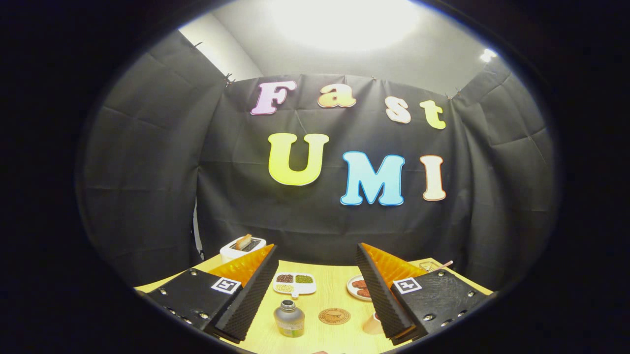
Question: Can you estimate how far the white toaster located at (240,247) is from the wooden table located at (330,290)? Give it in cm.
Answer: ~36.5 centimetres

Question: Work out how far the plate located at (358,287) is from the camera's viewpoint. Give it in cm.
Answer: ~45.7 centimetres

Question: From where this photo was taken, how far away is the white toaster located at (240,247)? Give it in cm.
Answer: ~47.6 centimetres

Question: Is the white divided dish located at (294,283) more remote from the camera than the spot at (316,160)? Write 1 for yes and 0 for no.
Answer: 0

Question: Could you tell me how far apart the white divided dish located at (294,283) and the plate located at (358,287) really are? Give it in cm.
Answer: ~23.6 centimetres

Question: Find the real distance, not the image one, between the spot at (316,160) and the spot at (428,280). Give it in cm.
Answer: ~75.3 centimetres

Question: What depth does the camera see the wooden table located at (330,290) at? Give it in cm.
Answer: ~46.0 centimetres

